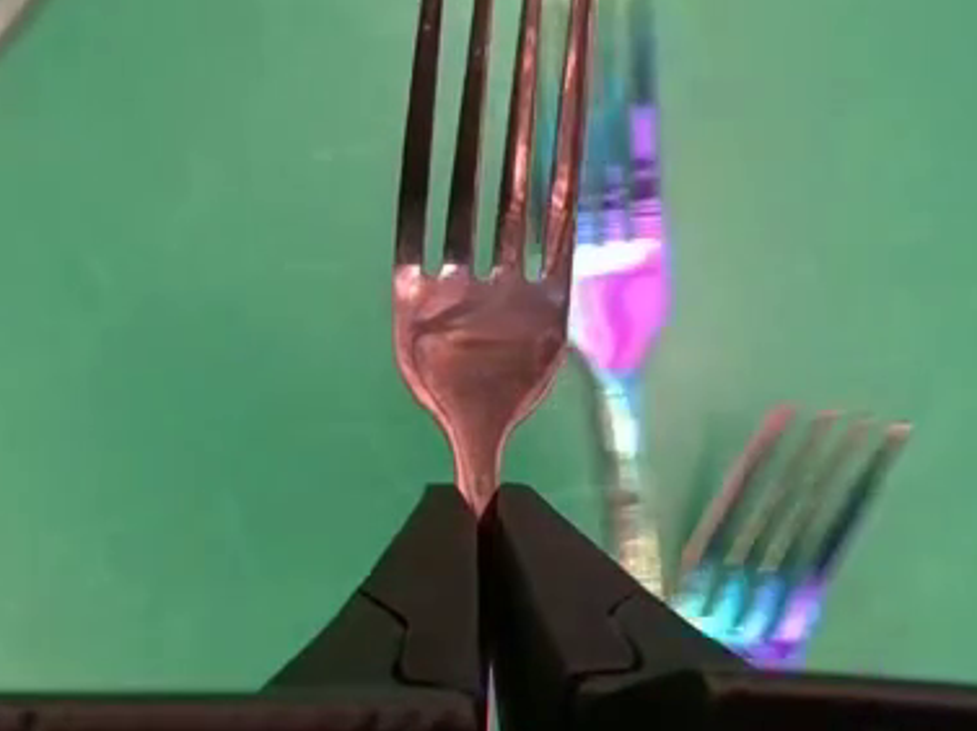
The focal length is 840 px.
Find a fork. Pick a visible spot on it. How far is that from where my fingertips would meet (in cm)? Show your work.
Where the fingertips would meet: at (456, 525), depth ≈ 10.9 cm
Fork: at (760, 561), depth ≈ 17.0 cm
Ahead = object depth - fingertip depth = 17.0 - 10.9 = 6.1 cm
Right of the fingertips ≈ 6.8 cm
Down from the fingertips ≈ 1.8 cm
Total distance = √(ahead² + right² + down²) = √(6.1² + 6.8² + 1.8²) = 9.3 cm
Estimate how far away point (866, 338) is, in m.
0.169
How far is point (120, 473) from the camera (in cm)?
18.3
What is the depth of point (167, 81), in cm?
18.5
